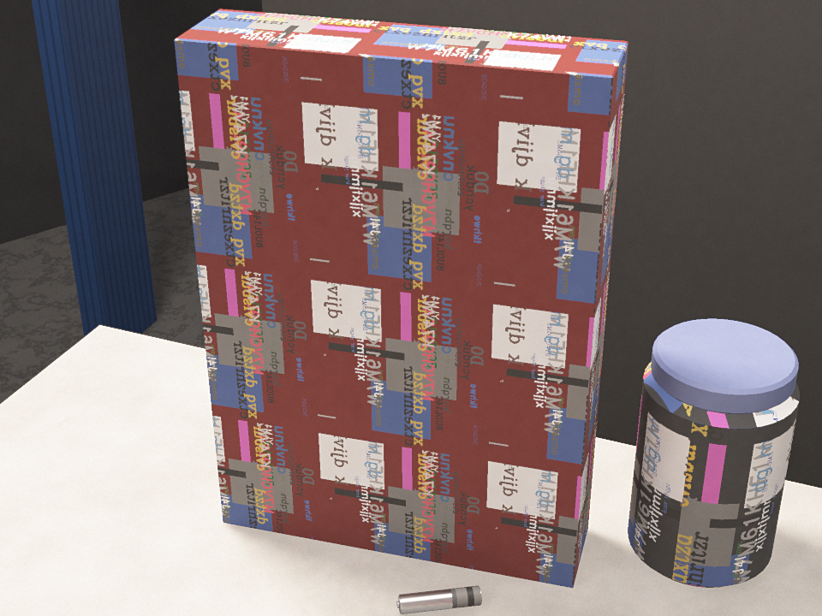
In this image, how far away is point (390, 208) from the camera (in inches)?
23.47

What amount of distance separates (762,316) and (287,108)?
23.20 inches

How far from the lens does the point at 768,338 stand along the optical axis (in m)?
0.657

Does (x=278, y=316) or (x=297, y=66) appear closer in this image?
(x=297, y=66)

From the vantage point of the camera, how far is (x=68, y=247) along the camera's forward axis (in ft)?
8.965

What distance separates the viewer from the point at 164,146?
2924 millimetres

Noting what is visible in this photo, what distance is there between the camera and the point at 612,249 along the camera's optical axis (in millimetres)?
1070

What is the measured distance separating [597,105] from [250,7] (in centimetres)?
250.8

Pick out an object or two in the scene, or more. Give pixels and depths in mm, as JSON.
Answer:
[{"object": "box", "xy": [404, 280], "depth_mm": 613}]

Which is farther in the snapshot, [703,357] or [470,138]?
[703,357]

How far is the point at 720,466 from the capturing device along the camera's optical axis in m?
0.631

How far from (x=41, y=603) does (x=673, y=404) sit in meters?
0.354

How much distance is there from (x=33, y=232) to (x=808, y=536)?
7.737ft

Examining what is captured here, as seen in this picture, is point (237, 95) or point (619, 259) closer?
point (237, 95)

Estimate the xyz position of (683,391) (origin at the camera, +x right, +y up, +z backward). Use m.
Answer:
(0.138, -0.042, -0.625)

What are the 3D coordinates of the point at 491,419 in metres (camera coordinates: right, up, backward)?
(0.041, -0.058, -0.639)

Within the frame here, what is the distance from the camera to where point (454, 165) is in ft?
1.890

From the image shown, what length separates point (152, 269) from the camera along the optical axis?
264.2 cm
